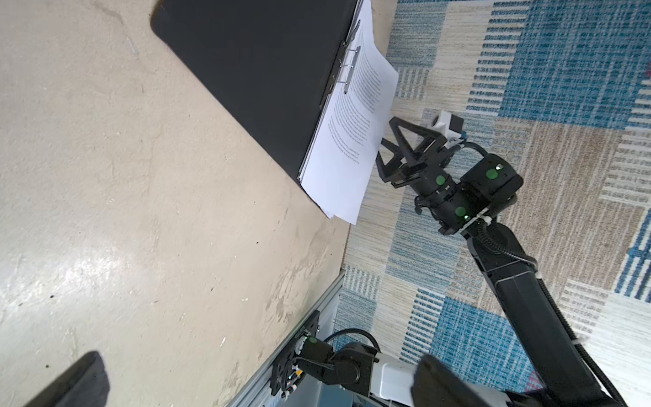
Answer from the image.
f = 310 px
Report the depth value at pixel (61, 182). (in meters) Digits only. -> 0.139
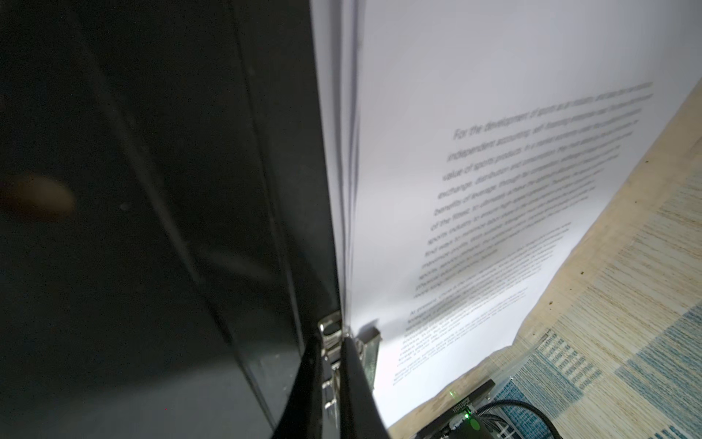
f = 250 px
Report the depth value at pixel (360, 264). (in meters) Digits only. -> 0.081
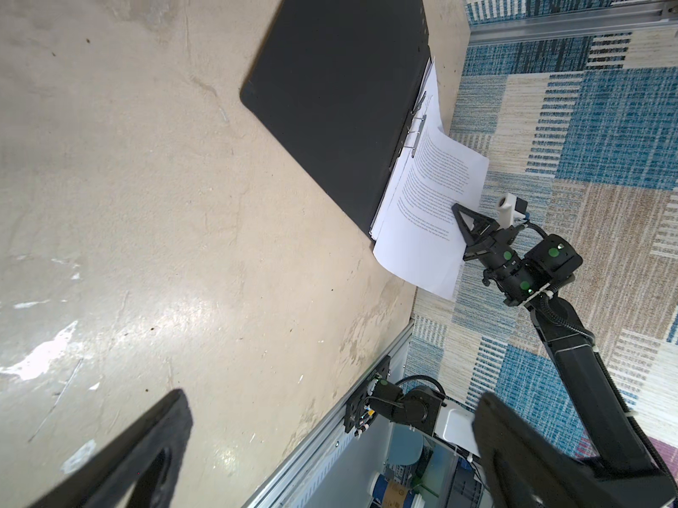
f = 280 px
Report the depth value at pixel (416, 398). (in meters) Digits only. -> 0.541
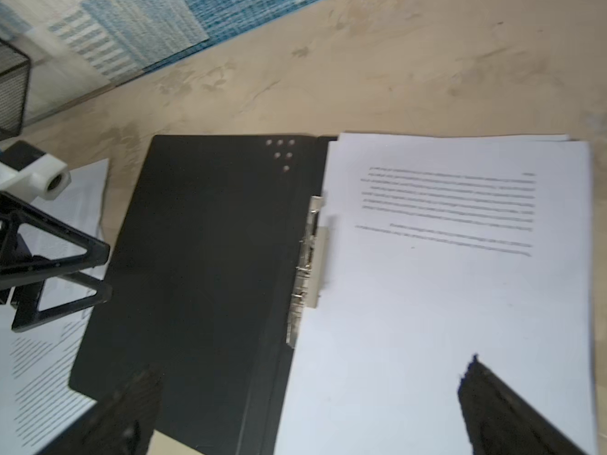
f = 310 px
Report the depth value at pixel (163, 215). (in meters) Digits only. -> 0.391
